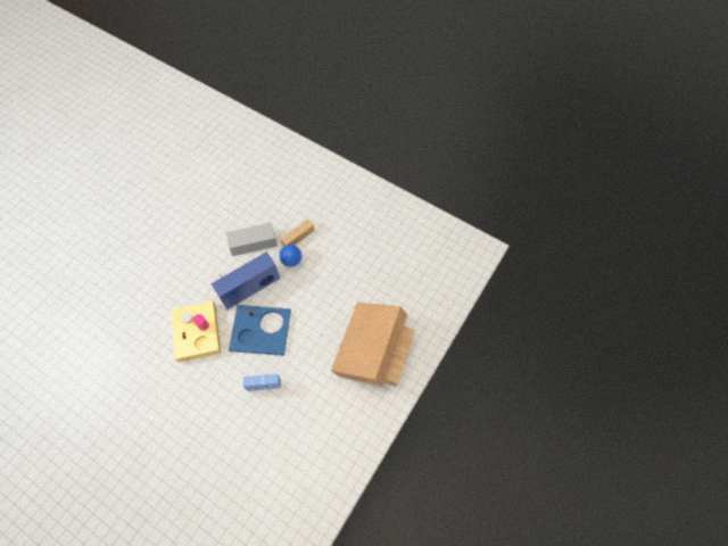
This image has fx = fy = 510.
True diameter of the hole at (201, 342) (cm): 2.6
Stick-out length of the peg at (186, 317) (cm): 1.1
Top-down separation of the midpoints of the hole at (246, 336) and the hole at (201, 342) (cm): 7.4
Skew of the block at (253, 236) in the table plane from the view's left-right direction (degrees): 15
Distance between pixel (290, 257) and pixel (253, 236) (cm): 8.8
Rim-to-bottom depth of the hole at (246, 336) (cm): 0.8
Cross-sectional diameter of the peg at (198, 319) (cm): 2.0
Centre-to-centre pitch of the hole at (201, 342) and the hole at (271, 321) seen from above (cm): 12.2
